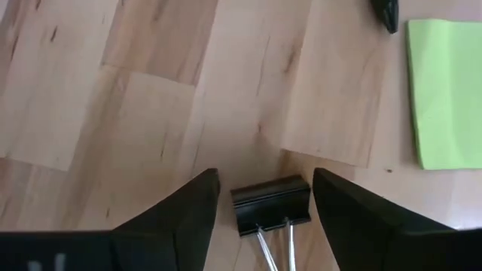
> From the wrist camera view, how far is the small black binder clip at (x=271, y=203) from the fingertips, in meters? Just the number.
0.012
